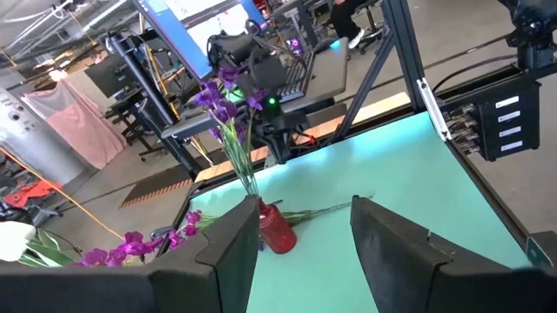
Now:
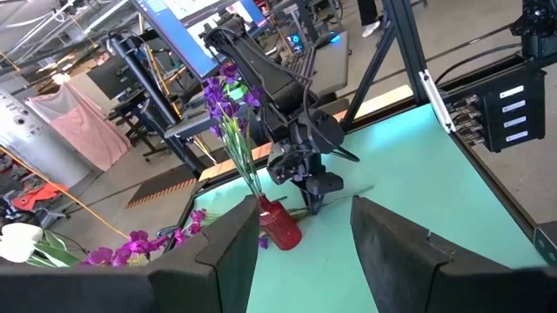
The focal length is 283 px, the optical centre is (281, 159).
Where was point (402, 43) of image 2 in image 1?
[401, 50]
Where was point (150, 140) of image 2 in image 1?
[147, 139]
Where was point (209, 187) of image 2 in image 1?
[205, 188]
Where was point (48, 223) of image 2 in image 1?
[40, 221]
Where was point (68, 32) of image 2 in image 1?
[67, 29]
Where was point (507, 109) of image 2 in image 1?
[503, 119]
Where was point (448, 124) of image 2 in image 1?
[444, 132]
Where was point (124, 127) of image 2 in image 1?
[120, 125]
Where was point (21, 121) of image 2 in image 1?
[16, 117]
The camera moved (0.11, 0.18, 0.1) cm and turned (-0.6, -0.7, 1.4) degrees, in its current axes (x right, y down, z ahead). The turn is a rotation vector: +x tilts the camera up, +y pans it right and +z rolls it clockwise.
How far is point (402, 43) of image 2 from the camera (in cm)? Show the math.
In image 1: (401, 50)
Lens distortion: small
Without the rotation = (401, 50) rotated by (0.6, 0.7, -1.4) degrees = (403, 43)
Disparity in x = 403 - 402 = 1 px, too small to triangulate
Estimated depth ~ 59.9 cm
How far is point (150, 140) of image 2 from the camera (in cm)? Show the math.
In image 1: (147, 139)
Lens distortion: small
Without the rotation = (147, 139) rotated by (0.6, 0.7, -1.4) degrees = (151, 139)
Disparity in x = 151 - 150 = 1 px, too small to triangulate
Estimated depth ~ 484.5 cm
